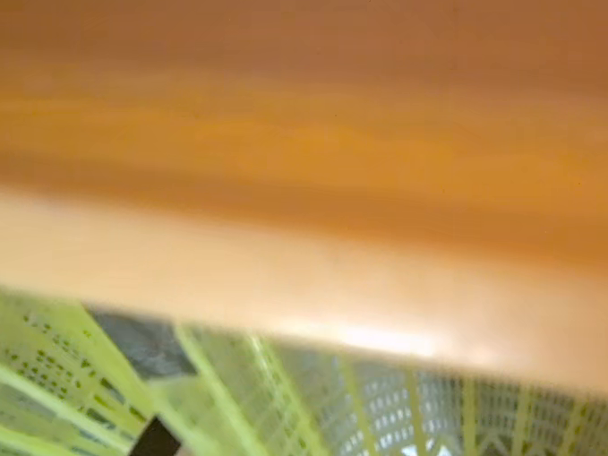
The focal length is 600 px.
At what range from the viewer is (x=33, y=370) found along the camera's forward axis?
0.333 ft

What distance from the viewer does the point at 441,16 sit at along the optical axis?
0.292ft

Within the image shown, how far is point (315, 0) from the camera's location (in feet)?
0.323

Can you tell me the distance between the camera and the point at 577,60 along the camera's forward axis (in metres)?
0.080

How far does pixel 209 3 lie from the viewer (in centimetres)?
10.7

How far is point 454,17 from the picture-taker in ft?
0.288

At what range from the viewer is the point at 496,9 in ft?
0.278
